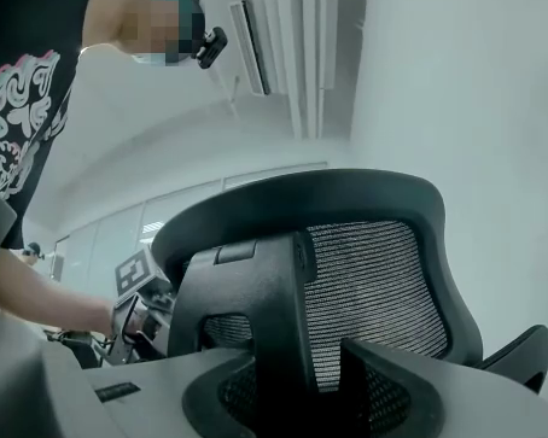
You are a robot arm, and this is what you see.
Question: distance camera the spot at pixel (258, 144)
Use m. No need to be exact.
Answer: About 2.0 m.

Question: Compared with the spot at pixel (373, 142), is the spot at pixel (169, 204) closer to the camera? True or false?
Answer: False

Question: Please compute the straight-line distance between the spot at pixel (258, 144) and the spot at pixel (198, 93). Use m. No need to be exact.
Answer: About 1.0 m apart.

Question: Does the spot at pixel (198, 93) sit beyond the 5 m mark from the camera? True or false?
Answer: False

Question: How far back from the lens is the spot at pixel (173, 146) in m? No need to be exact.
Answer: It's 2.3 m away.

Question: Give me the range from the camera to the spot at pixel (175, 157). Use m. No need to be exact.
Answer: Around 2.3 m.

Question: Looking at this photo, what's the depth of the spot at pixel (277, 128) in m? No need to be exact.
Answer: Roughly 2.1 m.

